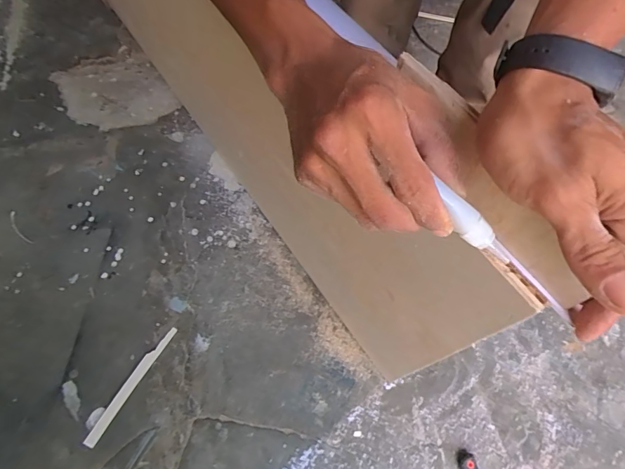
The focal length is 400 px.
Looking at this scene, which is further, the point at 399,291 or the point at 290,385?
the point at 290,385

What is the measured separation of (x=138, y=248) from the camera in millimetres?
905

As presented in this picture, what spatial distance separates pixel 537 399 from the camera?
788 millimetres

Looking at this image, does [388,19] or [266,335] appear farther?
[266,335]

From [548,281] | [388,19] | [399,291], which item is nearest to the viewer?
[548,281]

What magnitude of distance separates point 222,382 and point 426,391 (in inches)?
15.86

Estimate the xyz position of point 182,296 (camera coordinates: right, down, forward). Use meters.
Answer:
(-0.280, 0.134, 0.867)

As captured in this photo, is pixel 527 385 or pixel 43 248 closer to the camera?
pixel 527 385

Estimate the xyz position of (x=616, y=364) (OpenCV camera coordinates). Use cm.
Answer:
(62.1, 26.4, 82.3)

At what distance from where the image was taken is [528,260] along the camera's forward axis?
0.24 metres

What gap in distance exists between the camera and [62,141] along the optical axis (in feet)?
3.27

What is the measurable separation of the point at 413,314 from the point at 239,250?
57.4 centimetres

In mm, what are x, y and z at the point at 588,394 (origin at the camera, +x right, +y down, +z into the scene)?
(547, 317, 798)

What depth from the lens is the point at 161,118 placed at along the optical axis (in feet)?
3.55

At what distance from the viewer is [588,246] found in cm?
18.8

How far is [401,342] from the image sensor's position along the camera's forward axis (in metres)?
0.51

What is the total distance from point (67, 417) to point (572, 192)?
34.98 inches

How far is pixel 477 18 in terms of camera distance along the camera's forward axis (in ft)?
1.72

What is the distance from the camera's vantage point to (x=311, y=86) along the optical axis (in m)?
0.24

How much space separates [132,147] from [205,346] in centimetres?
55.0

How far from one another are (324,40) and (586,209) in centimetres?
17.2

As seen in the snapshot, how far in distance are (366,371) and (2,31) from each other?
4.669 ft

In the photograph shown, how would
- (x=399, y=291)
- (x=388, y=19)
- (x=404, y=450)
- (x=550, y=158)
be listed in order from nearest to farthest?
(x=550, y=158)
(x=399, y=291)
(x=388, y=19)
(x=404, y=450)
